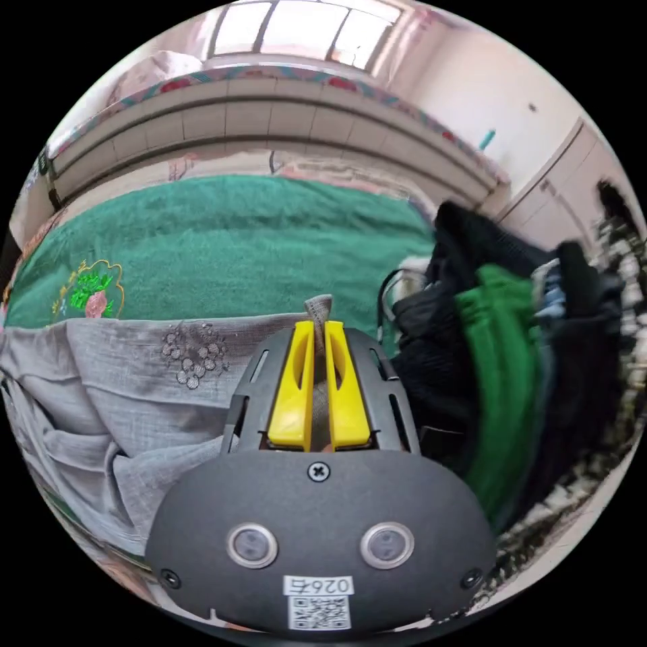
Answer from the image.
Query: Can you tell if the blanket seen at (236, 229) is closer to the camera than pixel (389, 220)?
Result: Yes.
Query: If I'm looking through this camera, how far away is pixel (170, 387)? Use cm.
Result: 17.3 centimetres.
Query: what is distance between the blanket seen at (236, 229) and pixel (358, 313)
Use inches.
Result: 9.9 inches.
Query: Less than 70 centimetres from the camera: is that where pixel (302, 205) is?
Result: Yes.
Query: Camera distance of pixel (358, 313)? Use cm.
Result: 28.9 centimetres.
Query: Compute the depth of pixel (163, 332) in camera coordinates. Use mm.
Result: 185 millimetres.
